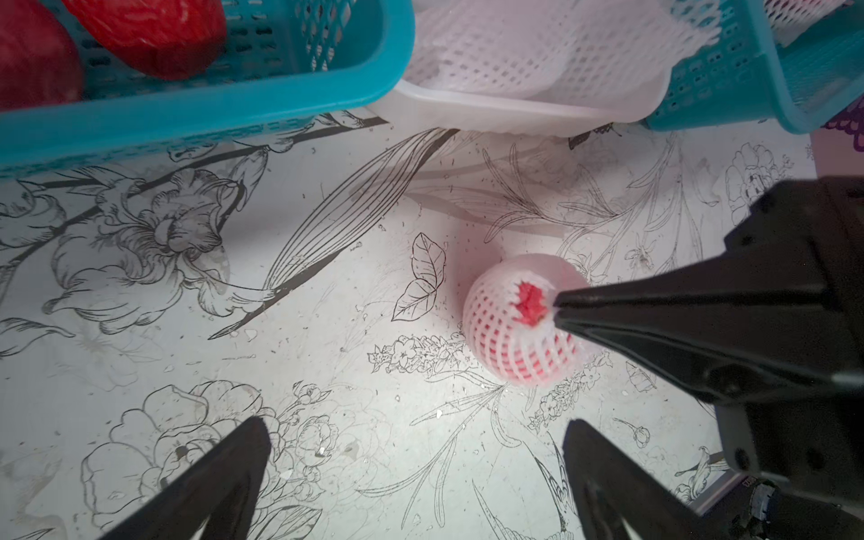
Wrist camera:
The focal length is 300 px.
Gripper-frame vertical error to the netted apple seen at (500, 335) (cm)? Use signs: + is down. 2.7
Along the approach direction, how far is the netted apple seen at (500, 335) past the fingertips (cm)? 7.9
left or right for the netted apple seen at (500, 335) right
